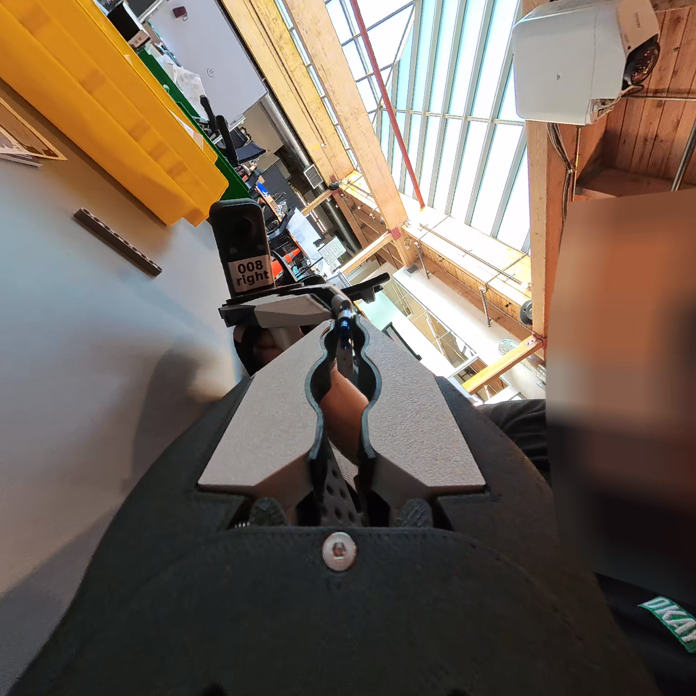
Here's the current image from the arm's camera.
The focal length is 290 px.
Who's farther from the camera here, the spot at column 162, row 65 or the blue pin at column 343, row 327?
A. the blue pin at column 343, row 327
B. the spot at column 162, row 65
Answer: B. the spot at column 162, row 65
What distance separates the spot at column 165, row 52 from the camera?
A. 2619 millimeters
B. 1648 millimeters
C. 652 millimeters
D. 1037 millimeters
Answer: A. 2619 millimeters
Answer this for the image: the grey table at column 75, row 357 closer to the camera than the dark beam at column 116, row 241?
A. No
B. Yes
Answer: B. Yes
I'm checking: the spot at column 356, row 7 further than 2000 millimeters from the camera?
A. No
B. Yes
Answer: B. Yes
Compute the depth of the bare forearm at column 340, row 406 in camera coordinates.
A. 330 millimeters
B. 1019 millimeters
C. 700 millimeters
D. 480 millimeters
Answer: A. 330 millimeters
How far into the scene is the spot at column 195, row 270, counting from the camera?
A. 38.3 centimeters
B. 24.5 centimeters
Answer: A. 38.3 centimeters
